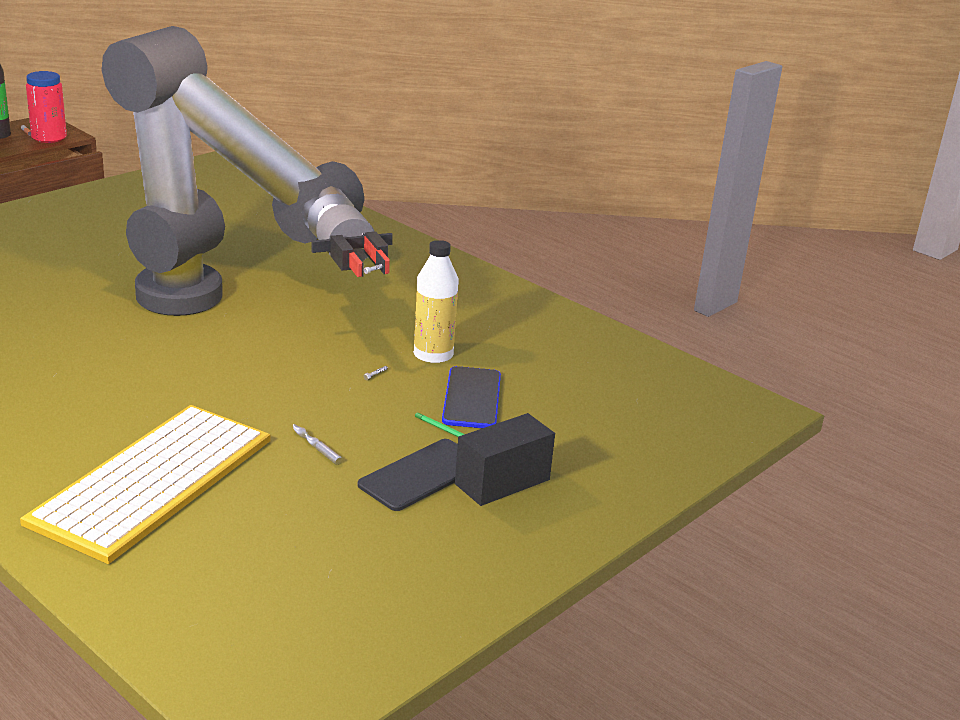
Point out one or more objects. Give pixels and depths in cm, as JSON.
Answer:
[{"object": "pencil", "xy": [438, 424], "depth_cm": 166.7}]

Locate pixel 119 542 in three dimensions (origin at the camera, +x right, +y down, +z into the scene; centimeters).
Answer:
(-40.4, 20.4, 138.8)

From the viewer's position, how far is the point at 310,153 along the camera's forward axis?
4.564m

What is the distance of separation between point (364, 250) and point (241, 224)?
0.463 meters

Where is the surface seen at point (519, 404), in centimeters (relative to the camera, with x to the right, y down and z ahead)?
(5.5, 6.2, 174.0)

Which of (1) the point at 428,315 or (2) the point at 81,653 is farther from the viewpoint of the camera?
(1) the point at 428,315

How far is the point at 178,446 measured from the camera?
5.110ft

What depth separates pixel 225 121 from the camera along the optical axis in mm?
1816

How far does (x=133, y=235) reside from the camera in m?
1.865

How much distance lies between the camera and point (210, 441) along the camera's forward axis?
1.573m

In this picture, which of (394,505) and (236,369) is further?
(236,369)

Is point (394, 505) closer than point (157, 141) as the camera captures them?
Yes

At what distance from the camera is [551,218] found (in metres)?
4.621

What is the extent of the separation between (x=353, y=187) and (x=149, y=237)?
1.067 ft

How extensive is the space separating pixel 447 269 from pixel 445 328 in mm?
90

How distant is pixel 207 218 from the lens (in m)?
1.882

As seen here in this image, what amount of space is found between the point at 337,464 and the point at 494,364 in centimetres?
35.2

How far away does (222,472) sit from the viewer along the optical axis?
60.17 inches
